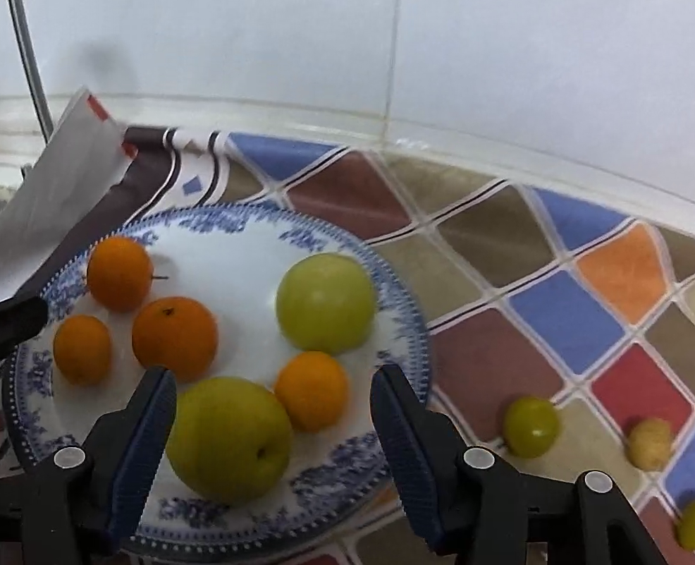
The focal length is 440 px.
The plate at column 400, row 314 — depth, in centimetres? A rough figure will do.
23
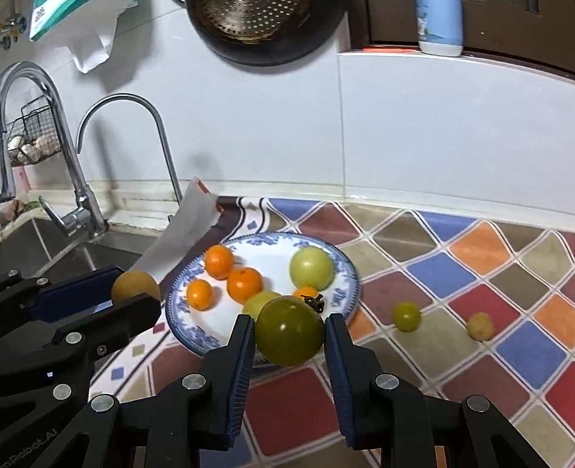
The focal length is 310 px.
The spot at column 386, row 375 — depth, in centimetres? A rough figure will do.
8
